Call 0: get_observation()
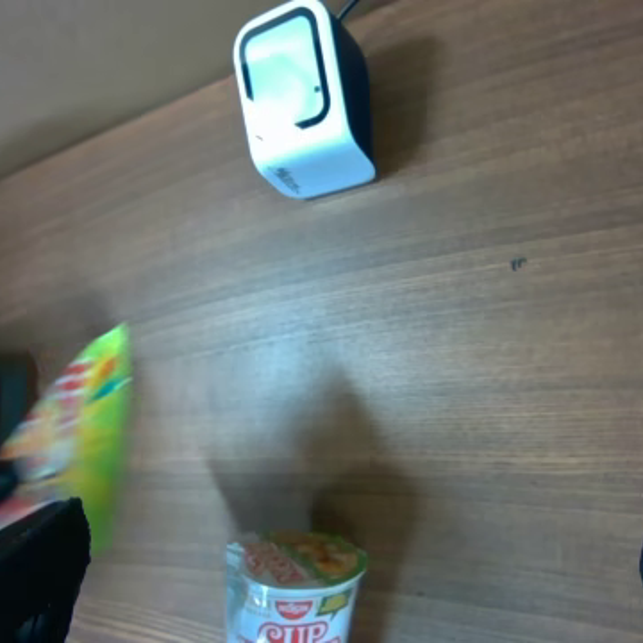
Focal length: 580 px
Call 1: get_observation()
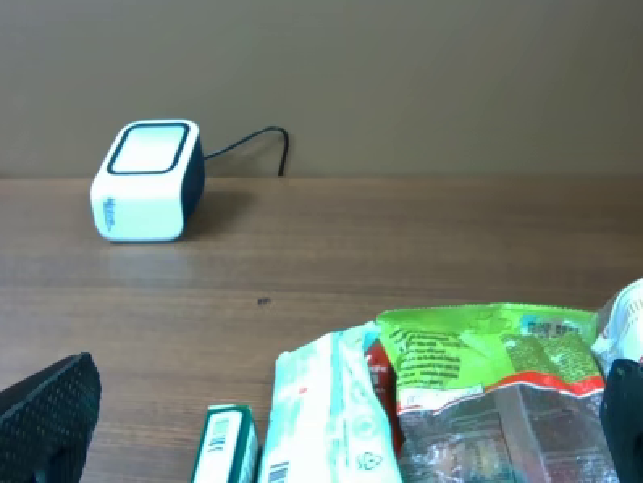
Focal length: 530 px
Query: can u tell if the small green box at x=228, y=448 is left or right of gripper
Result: left
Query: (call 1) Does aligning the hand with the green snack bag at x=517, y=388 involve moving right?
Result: Yes
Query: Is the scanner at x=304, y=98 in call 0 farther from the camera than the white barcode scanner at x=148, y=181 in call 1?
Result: No
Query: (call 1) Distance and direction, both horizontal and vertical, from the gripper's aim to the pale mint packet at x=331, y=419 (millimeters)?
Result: left: 10, down: 142
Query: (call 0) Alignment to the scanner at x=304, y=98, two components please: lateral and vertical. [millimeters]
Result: left: 46, up: 43
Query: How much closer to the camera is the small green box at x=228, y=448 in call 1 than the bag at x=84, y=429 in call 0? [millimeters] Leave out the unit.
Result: 89
